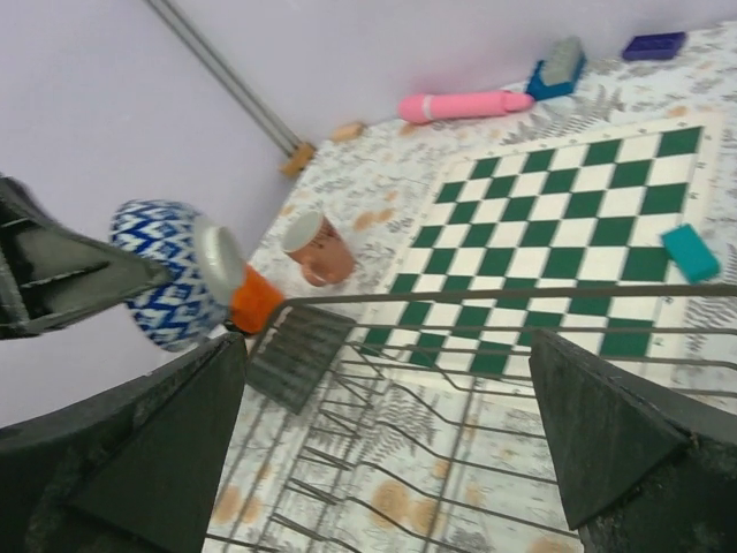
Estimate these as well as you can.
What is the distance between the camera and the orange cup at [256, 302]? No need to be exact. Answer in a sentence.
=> The orange cup at [256, 302] appears at a camera distance of 672 mm.
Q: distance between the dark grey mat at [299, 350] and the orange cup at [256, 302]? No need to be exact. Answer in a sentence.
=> The dark grey mat at [299, 350] and the orange cup at [256, 302] are 103 mm apart.
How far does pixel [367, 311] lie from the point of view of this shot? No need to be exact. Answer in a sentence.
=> From where the picture was taken, pixel [367, 311] is about 597 mm away.
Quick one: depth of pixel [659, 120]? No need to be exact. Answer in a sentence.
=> Along the camera's viewing axis, pixel [659, 120] is 502 mm out.
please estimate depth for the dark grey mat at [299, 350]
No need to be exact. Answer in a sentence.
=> In camera coordinates, the dark grey mat at [299, 350] has a depth of 616 mm.
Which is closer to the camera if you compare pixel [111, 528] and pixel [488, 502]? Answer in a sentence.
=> In this photo, of pixel [111, 528] and pixel [488, 502], the one closer to the camera is pixel [111, 528].
